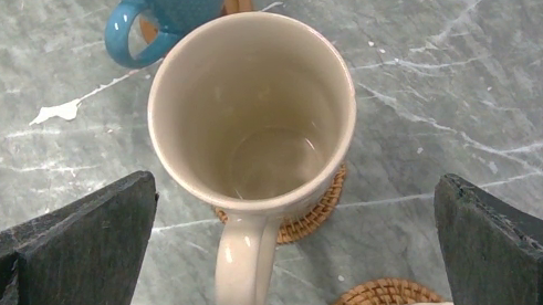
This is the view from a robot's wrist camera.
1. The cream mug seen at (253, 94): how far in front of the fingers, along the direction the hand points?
11.4 cm.
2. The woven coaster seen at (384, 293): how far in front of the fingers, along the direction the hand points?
3.8 cm.
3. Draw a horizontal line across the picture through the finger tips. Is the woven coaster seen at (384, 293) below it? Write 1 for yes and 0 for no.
1.
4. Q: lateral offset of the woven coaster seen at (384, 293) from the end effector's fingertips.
Right 5.3 cm.
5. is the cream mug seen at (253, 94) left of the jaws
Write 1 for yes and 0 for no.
1
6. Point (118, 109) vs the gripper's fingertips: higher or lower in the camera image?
Higher.
